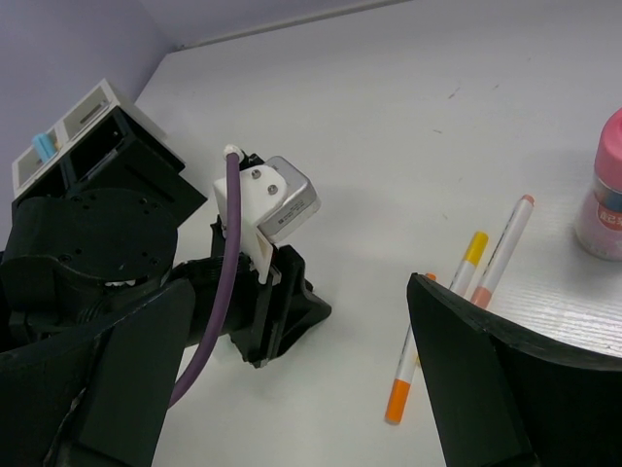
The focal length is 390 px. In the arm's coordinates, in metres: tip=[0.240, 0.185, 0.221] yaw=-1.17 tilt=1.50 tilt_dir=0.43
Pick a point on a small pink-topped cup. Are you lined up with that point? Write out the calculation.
Small pink-topped cup: pixel (605, 195)
Where the gripper would land if it went straight down: (421, 393)
Offset right in the image: about 0.146 m
Offset up in the image: about 0.080 m
Image right, in the arm's axes = (cos(yaw), sin(yaw)) = (cos(-1.17), sin(-1.17)) = (0.390, -0.921)
Image up, in the arm's axes = (-sin(yaw), cos(yaw)) = (0.921, 0.390)
Move = offset right * image right + offset up * image up = 0.146 * (0.390, -0.921) + 0.080 * (0.921, 0.390) = (0.131, -0.103) m
Target = tip + move = (0.240, 0.185) + (0.131, -0.103) = (0.371, 0.082) m
Length of the move = sqrt(0.131^2 + (-0.103)^2) = 0.167 m
Lined up (within 0.02 m)? 0.167 >= 0.02, so no
